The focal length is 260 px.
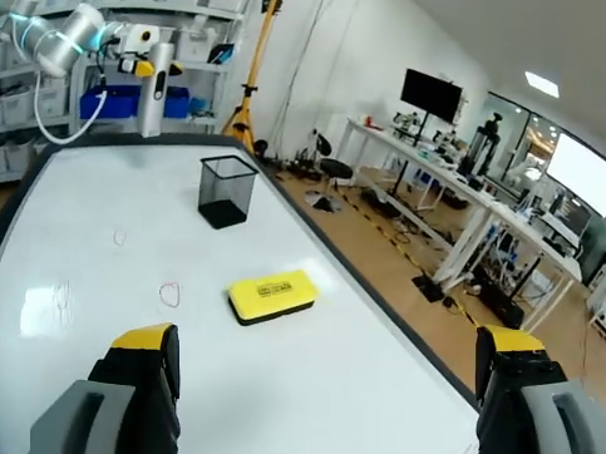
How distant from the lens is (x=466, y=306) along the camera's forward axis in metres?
1.631

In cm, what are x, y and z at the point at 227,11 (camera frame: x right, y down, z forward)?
(-56.0, -144.6, 130.8)

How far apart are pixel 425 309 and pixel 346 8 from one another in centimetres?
298.0

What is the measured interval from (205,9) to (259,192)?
63.88 inches

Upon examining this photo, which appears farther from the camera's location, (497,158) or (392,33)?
(497,158)

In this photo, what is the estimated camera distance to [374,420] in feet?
0.718

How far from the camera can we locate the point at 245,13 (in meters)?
1.380

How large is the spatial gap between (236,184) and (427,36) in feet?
13.041

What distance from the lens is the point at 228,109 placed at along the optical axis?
227.8 centimetres

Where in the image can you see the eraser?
(272, 296)

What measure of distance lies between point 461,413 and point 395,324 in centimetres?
17.3

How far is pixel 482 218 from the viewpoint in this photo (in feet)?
4.860

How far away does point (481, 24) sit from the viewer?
2016 mm

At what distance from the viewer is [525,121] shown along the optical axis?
361.8cm

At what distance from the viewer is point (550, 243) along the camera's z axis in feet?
3.817

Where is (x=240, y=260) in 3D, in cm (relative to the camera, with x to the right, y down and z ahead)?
(-9.3, 4.9, 38.3)

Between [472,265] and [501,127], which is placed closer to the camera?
[472,265]

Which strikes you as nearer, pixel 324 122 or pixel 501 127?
pixel 324 122
